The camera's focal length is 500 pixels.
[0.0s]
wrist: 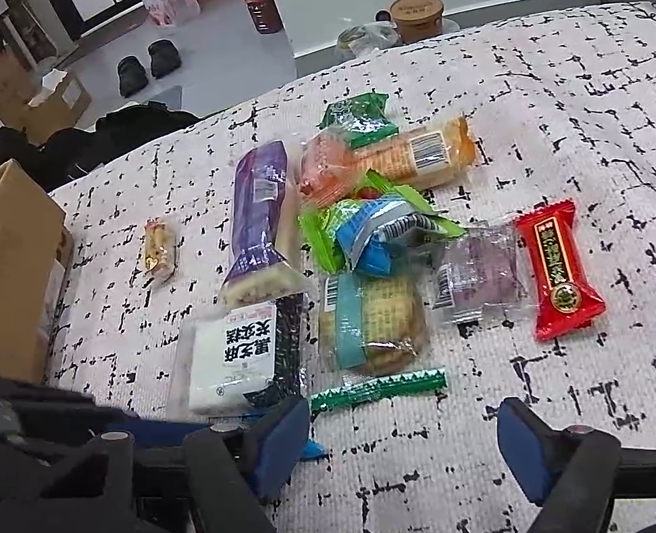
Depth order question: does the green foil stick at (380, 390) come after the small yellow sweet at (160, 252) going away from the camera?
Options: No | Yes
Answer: No
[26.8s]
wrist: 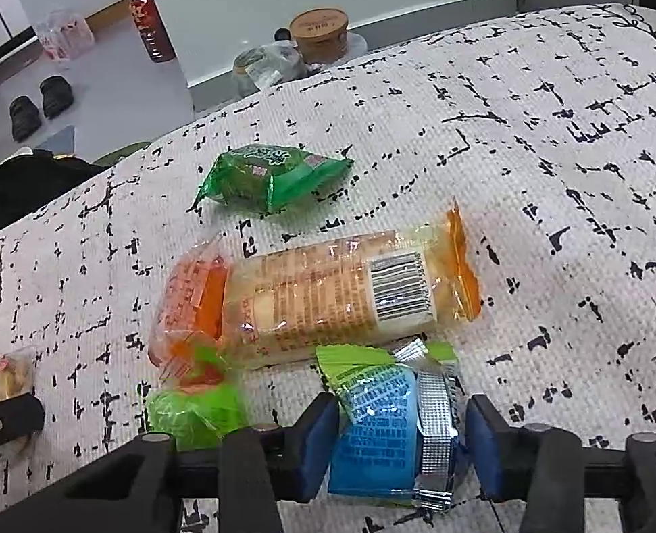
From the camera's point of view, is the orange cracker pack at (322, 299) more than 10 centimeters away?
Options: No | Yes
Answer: Yes
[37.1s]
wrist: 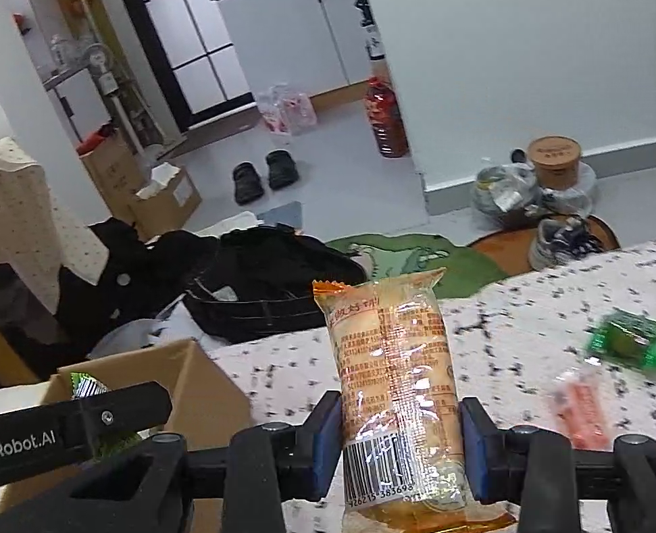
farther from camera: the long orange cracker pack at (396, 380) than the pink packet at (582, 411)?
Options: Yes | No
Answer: No
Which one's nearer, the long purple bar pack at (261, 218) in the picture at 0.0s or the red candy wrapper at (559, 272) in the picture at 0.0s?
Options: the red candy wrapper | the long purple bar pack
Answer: the red candy wrapper
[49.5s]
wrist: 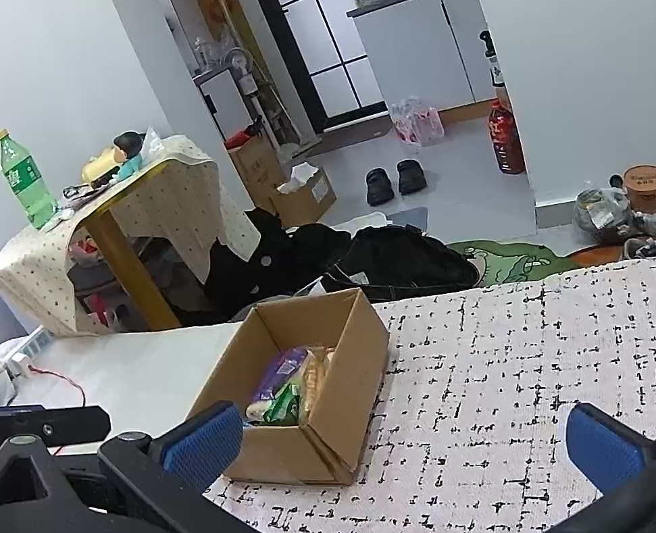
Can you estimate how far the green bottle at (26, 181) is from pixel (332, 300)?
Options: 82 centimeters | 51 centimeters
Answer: 82 centimeters
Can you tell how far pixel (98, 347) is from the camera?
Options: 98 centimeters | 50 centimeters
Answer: 98 centimeters
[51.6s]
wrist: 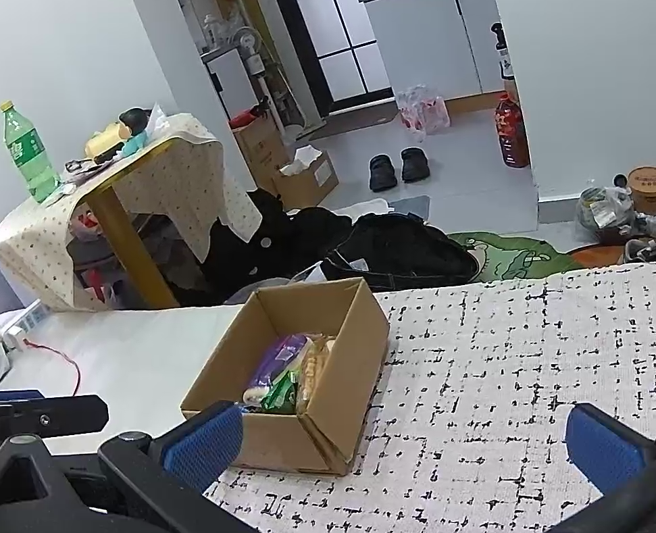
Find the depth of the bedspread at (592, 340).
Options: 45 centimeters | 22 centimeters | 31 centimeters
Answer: 45 centimeters
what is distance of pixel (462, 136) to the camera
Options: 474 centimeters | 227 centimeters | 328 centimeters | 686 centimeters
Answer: 227 centimeters
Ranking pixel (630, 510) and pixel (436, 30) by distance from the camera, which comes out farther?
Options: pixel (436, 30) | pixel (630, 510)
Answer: pixel (436, 30)
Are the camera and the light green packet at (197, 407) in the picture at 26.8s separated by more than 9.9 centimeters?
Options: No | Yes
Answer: Yes
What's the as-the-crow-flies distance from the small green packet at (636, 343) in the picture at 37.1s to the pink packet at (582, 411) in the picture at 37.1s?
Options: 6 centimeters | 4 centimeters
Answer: 6 centimeters
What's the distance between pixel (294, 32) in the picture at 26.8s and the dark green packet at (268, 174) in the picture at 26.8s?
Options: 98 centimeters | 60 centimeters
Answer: 98 centimeters
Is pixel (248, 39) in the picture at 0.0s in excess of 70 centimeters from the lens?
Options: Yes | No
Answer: Yes
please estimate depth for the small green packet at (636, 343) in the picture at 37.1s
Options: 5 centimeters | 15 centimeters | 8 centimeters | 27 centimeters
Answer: 27 centimeters
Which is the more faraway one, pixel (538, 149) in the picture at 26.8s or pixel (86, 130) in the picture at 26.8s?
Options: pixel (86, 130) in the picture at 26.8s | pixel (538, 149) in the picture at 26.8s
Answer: pixel (86, 130) in the picture at 26.8s
